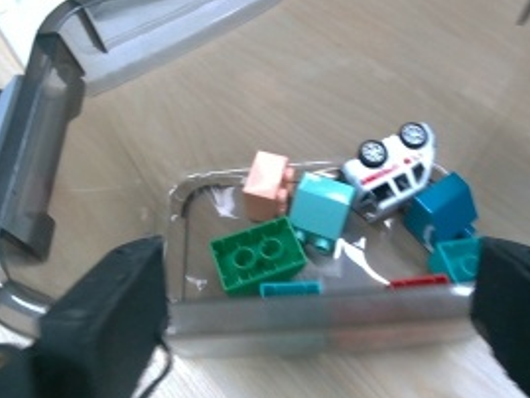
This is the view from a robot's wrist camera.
Question: Would you mind estimating how wide the pale teal block located at 322,209 is, in centimetres?
Answer: The real width of the pale teal block located at 322,209 is roughly 3.3 centimeters.

Question: The toy car located at 391,168 and the pale teal block located at 322,209: distance, in centimetres?
Answer: The segment joining the toy car located at 391,168 and the pale teal block located at 322,209 has a length of 4.6 centimeters.

Question: how far away is the darker blue block located at 440,209 from the salmon block located at 265,184
Report lengths in centimetres.
Answer: A string stretched from the salmon block located at 265,184 to the darker blue block located at 440,209 would measure 10.2 centimeters.

